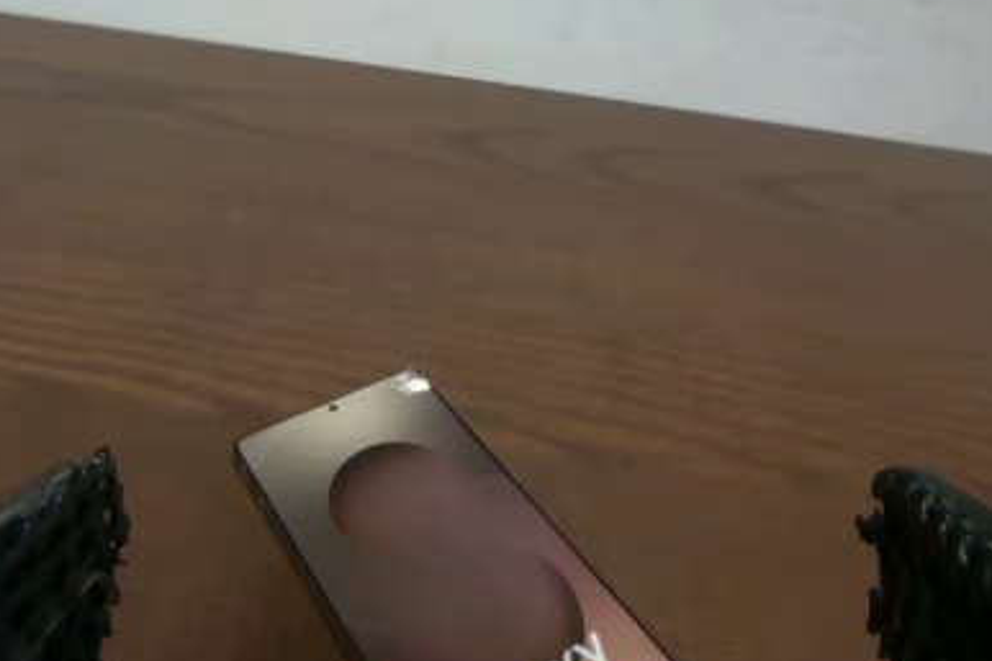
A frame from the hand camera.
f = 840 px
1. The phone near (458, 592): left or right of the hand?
Left
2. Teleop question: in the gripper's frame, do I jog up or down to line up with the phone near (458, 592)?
Down
